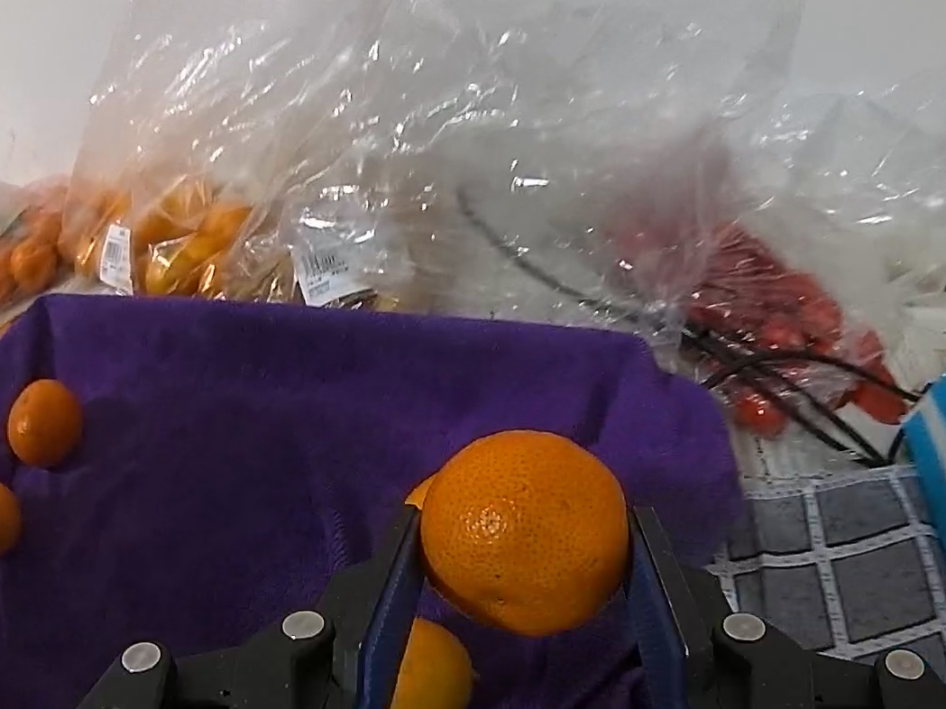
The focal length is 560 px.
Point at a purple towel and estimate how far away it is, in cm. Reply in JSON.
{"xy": [254, 447], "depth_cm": 20.4}
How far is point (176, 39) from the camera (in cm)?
21.0
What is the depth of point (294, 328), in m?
0.216
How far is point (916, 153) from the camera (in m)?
0.214
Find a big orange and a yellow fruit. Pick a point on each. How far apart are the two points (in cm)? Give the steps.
Big orange: pixel (525, 516), depth ≈ 9.5 cm
Yellow fruit: pixel (435, 675), depth ≈ 12.6 cm
Offset in the image plane ≈ 5.6 cm
Depth offset = 12.6 - 9.5 = 3.1 cm
Total distance = √(offset in the image plane² + depth offset²) = √(5.6² + 3.1²) = 6.4 cm
